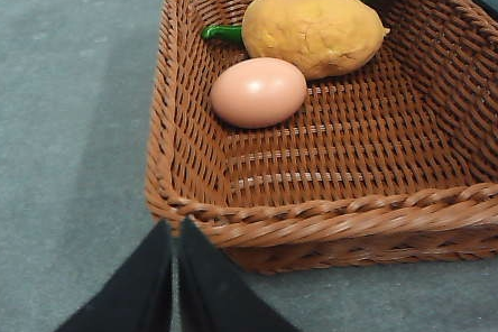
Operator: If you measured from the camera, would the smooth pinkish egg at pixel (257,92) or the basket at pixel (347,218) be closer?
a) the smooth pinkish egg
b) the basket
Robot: b
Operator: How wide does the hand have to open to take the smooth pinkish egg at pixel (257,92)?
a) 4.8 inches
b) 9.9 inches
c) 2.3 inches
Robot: c
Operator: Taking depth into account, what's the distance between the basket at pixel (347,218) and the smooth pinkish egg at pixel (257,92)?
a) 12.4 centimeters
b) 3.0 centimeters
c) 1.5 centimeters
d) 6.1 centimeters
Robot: a
